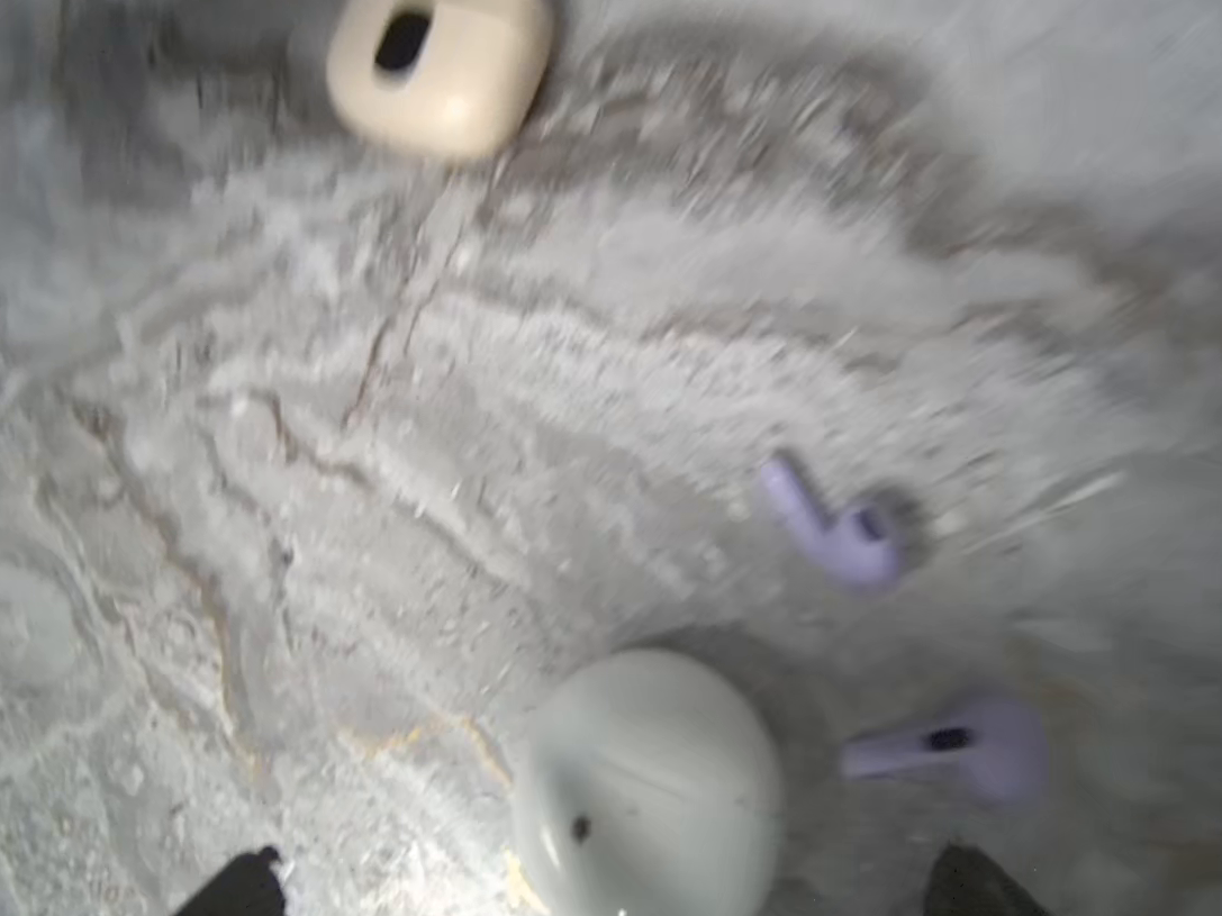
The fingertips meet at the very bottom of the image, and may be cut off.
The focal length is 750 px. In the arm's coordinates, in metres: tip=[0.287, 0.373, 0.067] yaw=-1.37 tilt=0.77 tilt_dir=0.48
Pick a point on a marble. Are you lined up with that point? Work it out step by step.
Marble: at (1120, 173)
Spot straight below the gripper: (651, 841)
Offset right in the image ≈ 0.096 m
Offset up in the image ≈ 0.114 m
Image right, in the arm's axes = (cos(yaw), sin(yaw)) = (cos(-1.37), sin(-1.37)) = (0.199, -0.980)
Image up, in the arm's axes = (-sin(yaw), cos(yaw)) = (0.980, 0.199)
Move = offset right × image right + offset up × image up = 0.096 × (0.199, -0.980) + 0.114 × (0.980, 0.199) = (0.131, -0.071) m
New position = tip + move = (0.287, 0.373) + (0.131, -0.071) = (0.418, 0.302) m
Distance to move = √(0.131² + (-0.071)²) = 0.149 m
Lined up (within 0.02 m)? 0.149 ≥ 0.02, so no
